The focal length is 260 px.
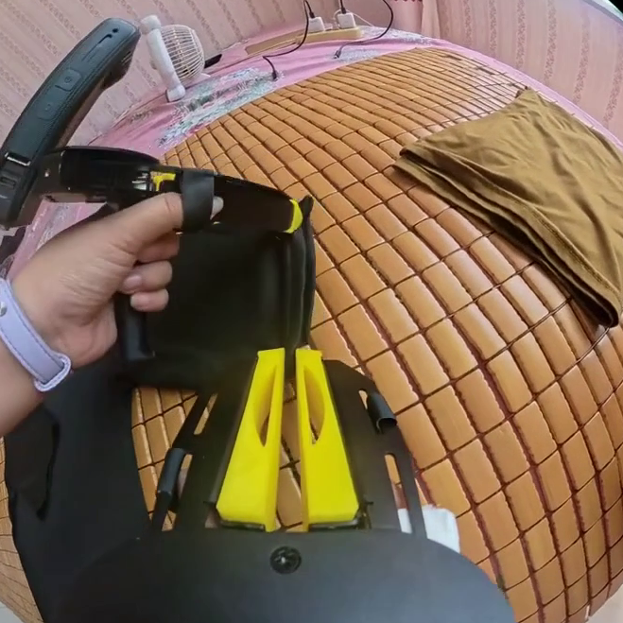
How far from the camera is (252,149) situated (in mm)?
344

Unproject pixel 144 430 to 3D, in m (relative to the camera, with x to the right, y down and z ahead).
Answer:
(-0.160, 0.110, 0.204)

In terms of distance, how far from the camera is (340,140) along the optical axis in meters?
0.305

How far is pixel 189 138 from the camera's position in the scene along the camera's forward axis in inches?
17.55

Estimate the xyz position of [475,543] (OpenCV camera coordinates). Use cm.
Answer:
(11.7, 14.8, 11.4)

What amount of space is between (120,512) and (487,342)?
360 mm

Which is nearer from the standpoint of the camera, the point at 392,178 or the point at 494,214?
the point at 494,214

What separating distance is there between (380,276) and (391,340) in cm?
5.5

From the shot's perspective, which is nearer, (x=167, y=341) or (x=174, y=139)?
(x=167, y=341)

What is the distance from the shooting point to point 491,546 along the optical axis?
4.31 inches

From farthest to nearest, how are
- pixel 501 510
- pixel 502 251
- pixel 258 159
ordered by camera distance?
1. pixel 258 159
2. pixel 502 251
3. pixel 501 510

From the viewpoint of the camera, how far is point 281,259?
0.708 feet

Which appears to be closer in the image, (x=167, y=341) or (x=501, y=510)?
(x=501, y=510)

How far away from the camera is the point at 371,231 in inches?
9.17

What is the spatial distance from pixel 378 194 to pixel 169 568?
29.1 centimetres

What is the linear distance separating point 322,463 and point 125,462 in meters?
0.247

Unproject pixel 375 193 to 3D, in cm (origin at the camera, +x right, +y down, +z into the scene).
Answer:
(6.5, -11.9, 25.2)

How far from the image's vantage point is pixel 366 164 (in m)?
0.272

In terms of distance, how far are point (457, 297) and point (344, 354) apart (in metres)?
0.098

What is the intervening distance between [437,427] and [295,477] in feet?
0.340

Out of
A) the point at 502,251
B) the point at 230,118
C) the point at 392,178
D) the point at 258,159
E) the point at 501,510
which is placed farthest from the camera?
the point at 230,118

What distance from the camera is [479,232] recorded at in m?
0.206

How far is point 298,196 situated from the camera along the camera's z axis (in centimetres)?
27.5
